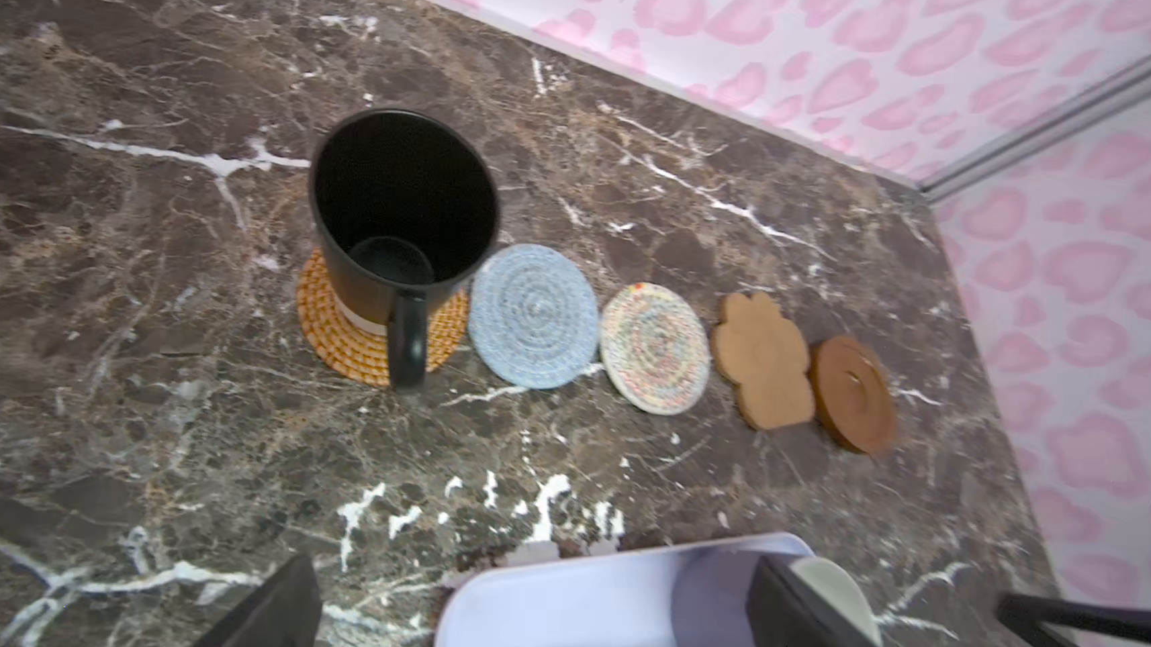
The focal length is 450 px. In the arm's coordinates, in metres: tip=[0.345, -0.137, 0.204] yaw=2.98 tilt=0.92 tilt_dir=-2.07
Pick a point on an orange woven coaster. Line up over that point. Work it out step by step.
Orange woven coaster: at (334, 334)
Going straight down, the gripper lands at: (391, 544)
Offset right in the image ~ -0.047 m
Offset up in the image ~ 0.111 m
Image right, in the arm's axes = (cos(yaw), sin(yaw)) = (cos(2.98), sin(2.98)) = (-0.987, 0.161)
Image up, in the arm's axes = (-sin(yaw), cos(yaw)) = (-0.161, -0.987)
Move = offset right * image right + offset up * image up = -0.047 * (-0.987, 0.161) + 0.111 * (-0.161, -0.987) = (0.029, -0.117) m
Goal = tip + move = (0.345, -0.137) + (0.029, -0.117) = (0.374, -0.254) m
Distance to move = sqrt(0.029**2 + (-0.117)**2) = 0.121 m
Already lined up (within 0.02 m)? 0.121 >= 0.02, so no
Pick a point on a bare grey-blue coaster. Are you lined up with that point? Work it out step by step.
Bare grey-blue coaster: at (534, 323)
Going straight down, the gripper lands at: (391, 544)
Offset right in the image ~ 0.085 m
Offset up in the image ~ 0.136 m
Image right, in the arm's axes = (cos(yaw), sin(yaw)) = (cos(2.98), sin(2.98)) = (-0.987, 0.161)
Image up, in the arm's axes = (-sin(yaw), cos(yaw)) = (-0.161, -0.987)
Move = offset right * image right + offset up * image up = 0.085 * (-0.987, 0.161) + 0.136 * (-0.161, -0.987) = (-0.106, -0.121) m
Goal = tip + move = (0.345, -0.137) + (-0.106, -0.121) = (0.239, -0.258) m
Distance to move = sqrt((-0.106)**2 + (-0.121)**2) = 0.161 m
Lined up (within 0.02 m)? 0.161 >= 0.02, so no
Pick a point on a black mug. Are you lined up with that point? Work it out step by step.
Black mug: at (404, 229)
Going straight down, the gripper lands at: (391, 544)
Offset right in the image ~ -0.016 m, after correcting for the viewing angle (in raw pixels, the point is right of the landing spot)
Offset up in the image ~ 0.168 m
Image right, in the arm's axes = (cos(yaw), sin(yaw)) = (cos(2.98), sin(2.98)) = (-0.987, 0.161)
Image up, in the arm's axes = (-sin(yaw), cos(yaw)) = (-0.161, -0.987)
Move = offset right * image right + offset up * image up = -0.016 * (-0.987, 0.161) + 0.168 * (-0.161, -0.987) = (-0.011, -0.168) m
Goal = tip + move = (0.345, -0.137) + (-0.011, -0.168) = (0.334, -0.305) m
Distance to move = sqrt((-0.011)**2 + (-0.168)**2) = 0.168 m
Lined up (within 0.02 m)? 0.168 >= 0.02, so no
